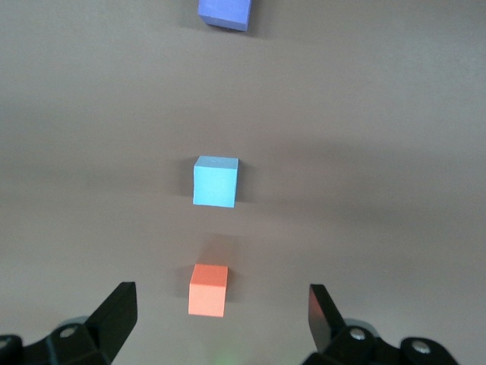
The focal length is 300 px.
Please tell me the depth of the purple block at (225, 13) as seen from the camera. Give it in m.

Around 0.352m.

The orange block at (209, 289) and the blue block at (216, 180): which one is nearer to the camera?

The blue block.

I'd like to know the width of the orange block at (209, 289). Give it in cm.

Around 6.1cm.

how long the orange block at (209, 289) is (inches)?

Around 3.4in.

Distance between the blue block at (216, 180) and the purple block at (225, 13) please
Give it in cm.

Around 21.3cm.

